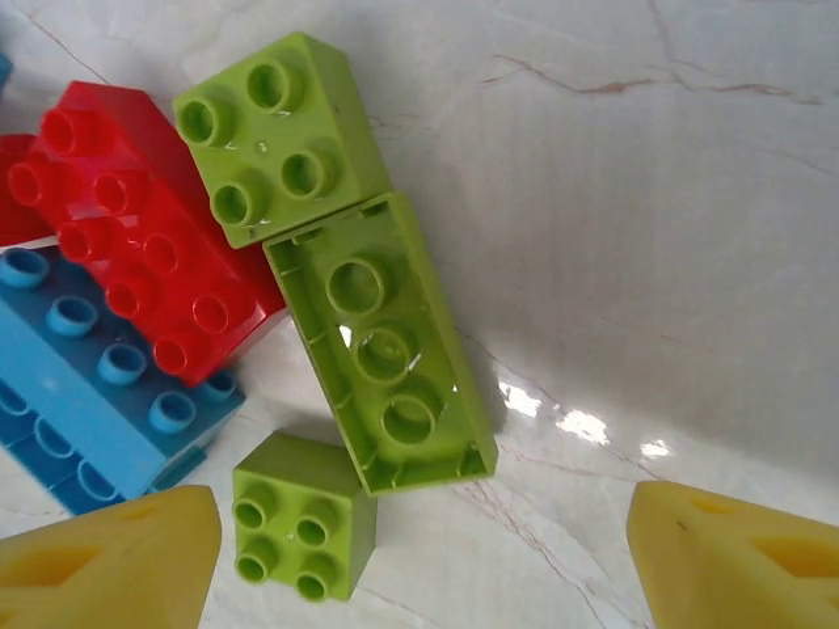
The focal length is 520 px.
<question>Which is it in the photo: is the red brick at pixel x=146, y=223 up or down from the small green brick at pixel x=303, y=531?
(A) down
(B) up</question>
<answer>B</answer>
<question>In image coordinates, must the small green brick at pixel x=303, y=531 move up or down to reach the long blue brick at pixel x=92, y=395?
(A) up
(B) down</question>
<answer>A</answer>
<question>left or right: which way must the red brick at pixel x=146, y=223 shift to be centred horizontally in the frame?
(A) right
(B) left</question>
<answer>A</answer>
